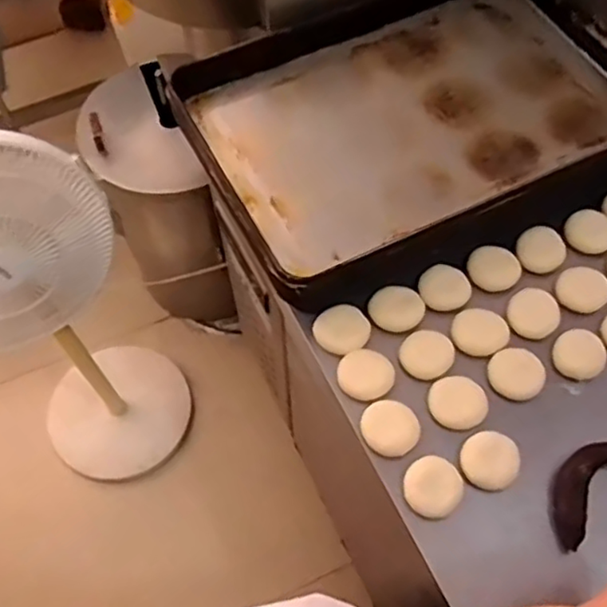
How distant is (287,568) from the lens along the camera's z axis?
122.7cm

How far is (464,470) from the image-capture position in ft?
2.207

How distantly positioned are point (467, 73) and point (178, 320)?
0.969 m

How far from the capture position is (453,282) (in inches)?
31.23

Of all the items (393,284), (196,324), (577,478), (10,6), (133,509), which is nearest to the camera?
(577,478)

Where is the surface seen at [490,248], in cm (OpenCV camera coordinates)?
(23.3, -6.7, 80.6)

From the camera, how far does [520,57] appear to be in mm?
926

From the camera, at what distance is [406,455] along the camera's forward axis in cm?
68.8

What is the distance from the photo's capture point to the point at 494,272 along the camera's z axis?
0.804 m

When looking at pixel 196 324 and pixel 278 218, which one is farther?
pixel 196 324

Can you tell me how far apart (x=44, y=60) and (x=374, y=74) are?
151.8 centimetres

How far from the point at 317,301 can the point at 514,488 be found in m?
0.306

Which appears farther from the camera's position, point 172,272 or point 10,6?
point 10,6

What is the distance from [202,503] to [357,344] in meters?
0.829

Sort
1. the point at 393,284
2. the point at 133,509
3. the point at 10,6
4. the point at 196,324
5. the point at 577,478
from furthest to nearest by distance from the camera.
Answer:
the point at 10,6, the point at 196,324, the point at 133,509, the point at 393,284, the point at 577,478

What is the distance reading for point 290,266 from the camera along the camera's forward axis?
780mm

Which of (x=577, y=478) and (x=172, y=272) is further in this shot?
(x=172, y=272)

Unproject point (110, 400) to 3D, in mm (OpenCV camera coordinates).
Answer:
(-437, 220, 1415)

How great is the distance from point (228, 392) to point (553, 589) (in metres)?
1.025

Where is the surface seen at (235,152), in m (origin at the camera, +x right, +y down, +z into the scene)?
(-0.089, -0.194, 0.853)

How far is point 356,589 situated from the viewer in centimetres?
121.1

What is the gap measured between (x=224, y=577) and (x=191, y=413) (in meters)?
0.419

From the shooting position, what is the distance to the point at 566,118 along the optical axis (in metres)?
0.881
